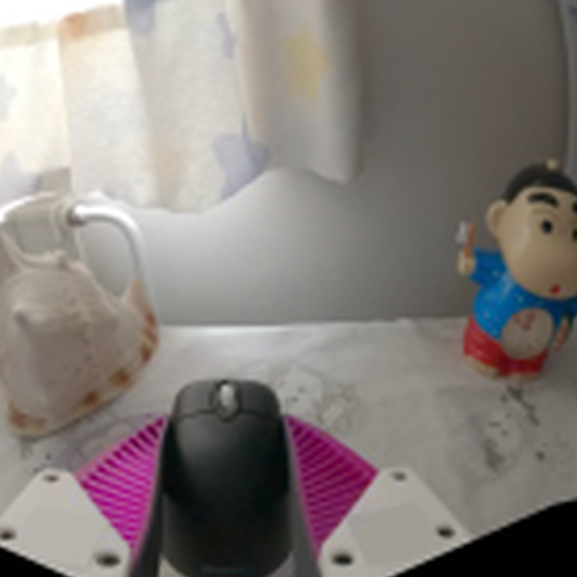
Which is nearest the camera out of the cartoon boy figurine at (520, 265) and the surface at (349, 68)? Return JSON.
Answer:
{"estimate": "cartoon boy figurine at (520, 265)"}
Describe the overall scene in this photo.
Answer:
A black computer mouse is held by a gripper with magenta ribbed fingers above a pale patterned surface. A large seashell-like object stands on the left, and a cartoon boy figurine with a clock face on its front stands on the right. A light curtain with star shapes hangs in front of a bright window at the back.
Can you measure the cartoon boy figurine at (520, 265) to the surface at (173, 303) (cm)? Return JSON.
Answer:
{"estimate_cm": 62.9}
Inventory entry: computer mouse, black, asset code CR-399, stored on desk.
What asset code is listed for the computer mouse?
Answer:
CR-399
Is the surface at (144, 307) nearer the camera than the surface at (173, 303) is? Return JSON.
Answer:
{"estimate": true}
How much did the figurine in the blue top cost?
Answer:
The photo can't tell.
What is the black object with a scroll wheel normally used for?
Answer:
It is normally used to move a pointer and click on things on a computer.
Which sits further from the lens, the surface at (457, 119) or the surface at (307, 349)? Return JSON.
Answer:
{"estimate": "surface at (457, 119)"}
